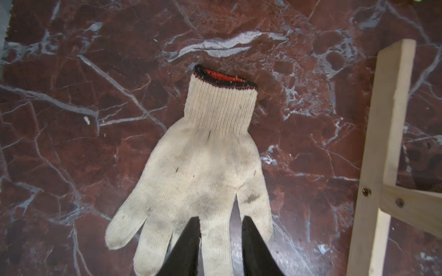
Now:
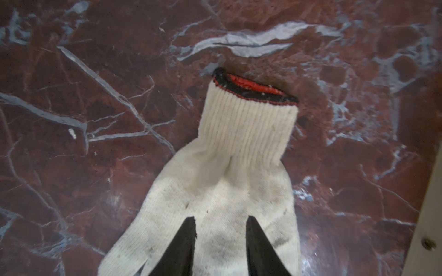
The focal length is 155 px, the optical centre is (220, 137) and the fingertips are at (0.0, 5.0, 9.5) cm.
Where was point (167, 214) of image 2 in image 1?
[162, 178]
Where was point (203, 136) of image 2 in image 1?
[188, 115]
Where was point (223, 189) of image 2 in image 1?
[205, 157]
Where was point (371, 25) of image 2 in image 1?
[307, 31]
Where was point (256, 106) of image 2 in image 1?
[226, 91]
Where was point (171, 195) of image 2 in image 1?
[164, 164]
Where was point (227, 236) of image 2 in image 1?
[210, 196]
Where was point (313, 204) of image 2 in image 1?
[277, 167]
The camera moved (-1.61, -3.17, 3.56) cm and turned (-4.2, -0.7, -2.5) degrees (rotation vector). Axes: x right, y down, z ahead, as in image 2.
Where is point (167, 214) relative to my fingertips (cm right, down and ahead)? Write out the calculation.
Match in image 1: (162, 178)
Lens distortion: small
Without the rotation = (162, 178) rotated by (4.2, 0.7, 2.5) degrees = (164, 163)
Shift in y = 163 − 214 = -51 px
Pixels from centre = 163 − 137 = 26 px
Depth = (focal length × move down − pixels from centre × move ahead) / shift = (155 × (-3.17) − 26 × 3.56) / (-51) = (-491.35 − 92.56) / (-51) = -583.91 / (-51) = 11.4 cm
Right of the camera ≈ -3.9 cm
Down from the camera ≈ 5.3 cm
Offset = (right, down, depth) − fingertips = (-3.9, 5.3, 11.4) − (0.0, 5.0, 9.5) = (-3.9, 0.3, 1.9) cm
Would closing now pinch that exact spot? no
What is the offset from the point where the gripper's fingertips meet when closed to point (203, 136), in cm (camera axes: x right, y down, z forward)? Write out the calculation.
Match in image 1: (188, 115)
Lens distortion: small
Without the rotation = (188, 115) rotated by (4.2, 0.7, 2.5) degrees = (191, 102)
Shift in y = 102 − 136 = -34 px
Pixels from centre = 102 − 137 = -35 px
Depth = (focal length × move down − pixels from centre × move ahead) / shift = (155 × (-3.17) − (-35) × 3.56) / (-34) = (-491.35 − (-124.6)) / (-34) = -366.75 / (-34) = 10.8 cm
Right of the camera = (x − centre x) × depth / focal length = (203 − 220) × 10.8 / 155 = -1.2 cm
Down from the camera = (y − centre y) × depth / focal length = (136 − 137) × 10.8 / 155 = -0.1 cm
Offset = (right, down, depth) − fingertips = (-1.2, -0.1, 10.8) − (0.0, 5.0, 9.5) = (-1.2, -5.1, 1.3) cm
Would closing now pinch that exact spot? no
